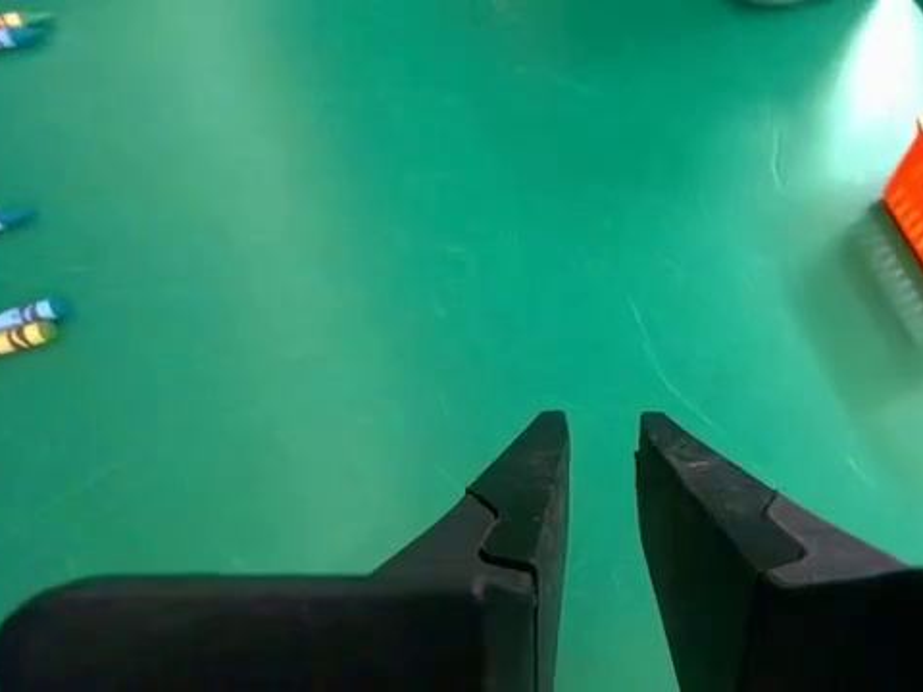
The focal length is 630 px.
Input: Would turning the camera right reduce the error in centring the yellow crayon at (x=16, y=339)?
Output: no
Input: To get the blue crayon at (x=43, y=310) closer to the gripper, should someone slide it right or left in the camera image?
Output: right
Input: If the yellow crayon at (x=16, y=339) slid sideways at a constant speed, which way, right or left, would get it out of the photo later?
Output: right
